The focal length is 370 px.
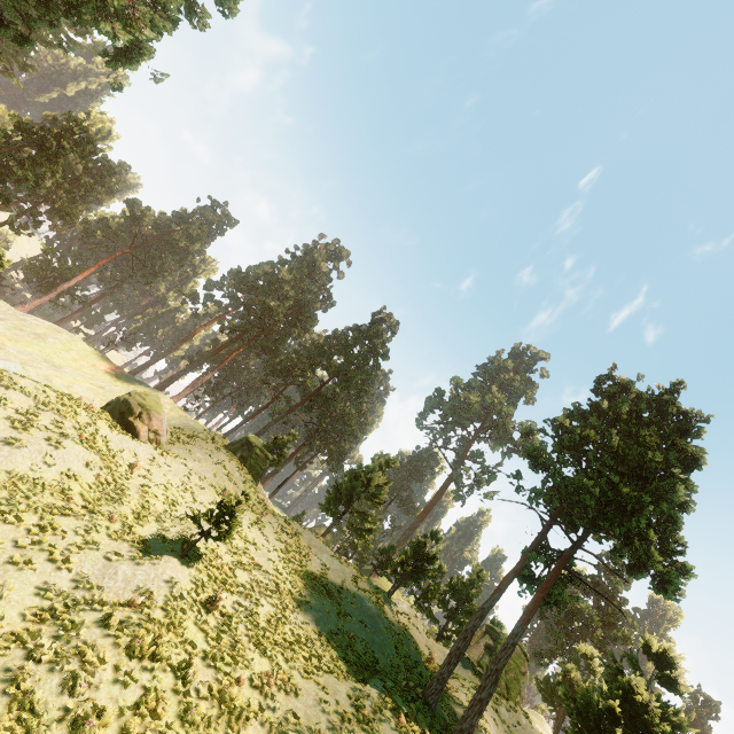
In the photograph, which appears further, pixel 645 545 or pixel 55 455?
pixel 645 545

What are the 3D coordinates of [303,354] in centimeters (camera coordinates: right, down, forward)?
(-1088, -206, 6275)

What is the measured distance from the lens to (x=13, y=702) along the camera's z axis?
7.82 m

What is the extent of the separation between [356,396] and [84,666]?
44.4 metres

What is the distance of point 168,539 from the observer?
633 inches

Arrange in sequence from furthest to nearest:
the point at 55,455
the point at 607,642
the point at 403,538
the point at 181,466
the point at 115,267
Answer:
the point at 115,267 → the point at 403,538 → the point at 607,642 → the point at 181,466 → the point at 55,455

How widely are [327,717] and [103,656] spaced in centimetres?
733

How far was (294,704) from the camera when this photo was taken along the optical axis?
12062 millimetres

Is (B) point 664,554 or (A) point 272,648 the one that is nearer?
(A) point 272,648

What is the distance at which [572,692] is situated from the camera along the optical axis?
119 ft

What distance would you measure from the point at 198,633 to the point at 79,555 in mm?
4917

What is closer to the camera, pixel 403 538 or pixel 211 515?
pixel 211 515

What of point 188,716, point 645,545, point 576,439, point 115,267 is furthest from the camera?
point 115,267

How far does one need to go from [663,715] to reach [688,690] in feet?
5.18

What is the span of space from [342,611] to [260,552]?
555 cm

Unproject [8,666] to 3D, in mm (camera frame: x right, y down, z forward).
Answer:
(-8308, 6952, 8508)

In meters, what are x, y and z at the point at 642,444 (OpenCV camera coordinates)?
(15.69, 4.40, 20.88)

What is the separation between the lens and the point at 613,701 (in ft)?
47.4

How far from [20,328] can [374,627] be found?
5037 centimetres

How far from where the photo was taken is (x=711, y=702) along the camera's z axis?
52.2 metres

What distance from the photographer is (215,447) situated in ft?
103

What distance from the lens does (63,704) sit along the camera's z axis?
831 centimetres

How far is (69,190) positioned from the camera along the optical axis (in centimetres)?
4988
